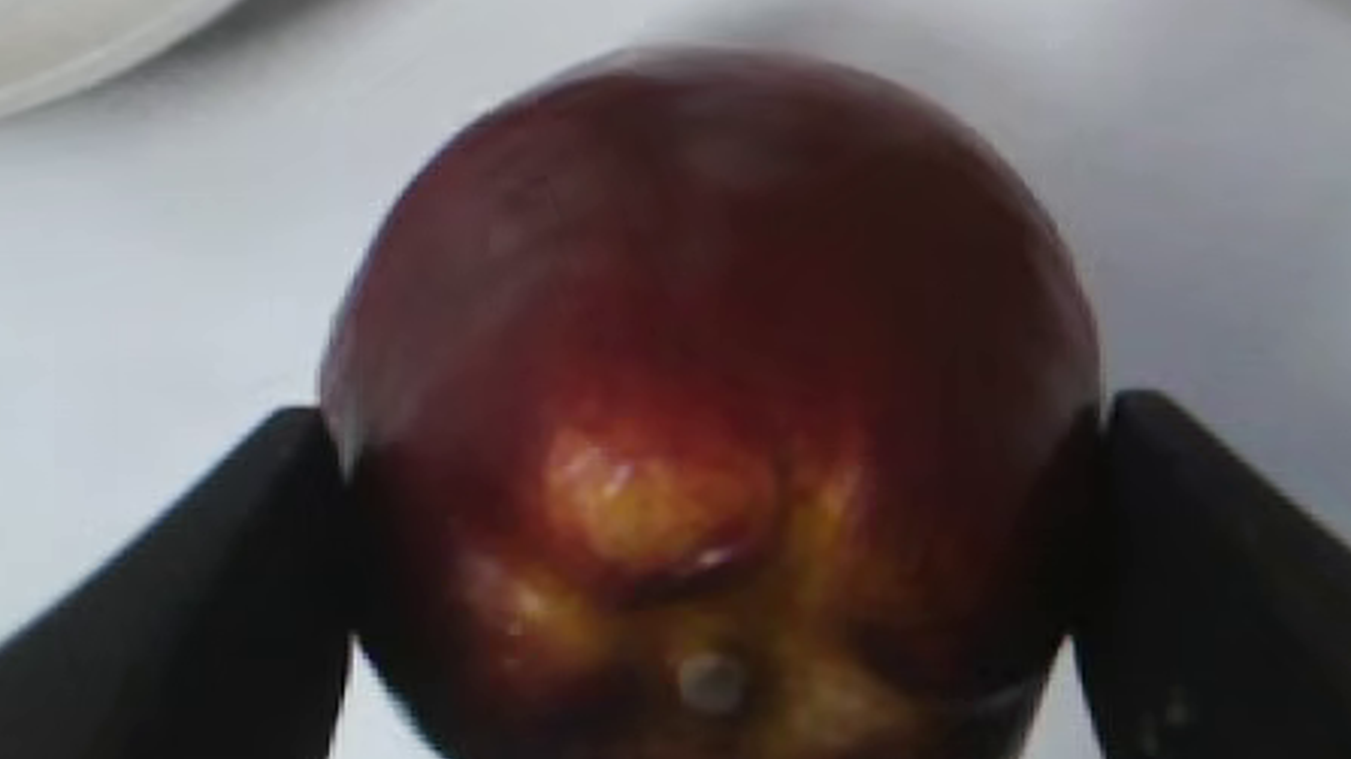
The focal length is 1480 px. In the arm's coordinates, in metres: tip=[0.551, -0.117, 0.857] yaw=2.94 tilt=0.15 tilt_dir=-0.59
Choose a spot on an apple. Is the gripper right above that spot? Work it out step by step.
Apple: at (708, 470)
Going straight down, the gripper lands at: (723, 528)
Error right in the picture ≈ 0.002 m
Error up in the picture ≈ 0.017 m
Picture right, in the arm's axes = (cos(yaw), sin(yaw)) = (cos(2.94), sin(2.94)) = (-0.980, 0.200)
Picture up, in the arm's axes = (-sin(yaw), cos(yaw)) = (-0.200, -0.980)
Move = error right · picture right + error up · picture up = 0.002 · (-0.980, 0.200) + 0.017 · (-0.200, -0.980) = (-0.005, -0.016) m
Goal = tip + move = (0.551, -0.117) + (-0.005, -0.016) = (0.546, -0.133) m
Distance to move = √((-0.005)² + (-0.016)²) = 0.017 m
Lined up (within 0.02 m)? 0.017 < 0.02, so yes
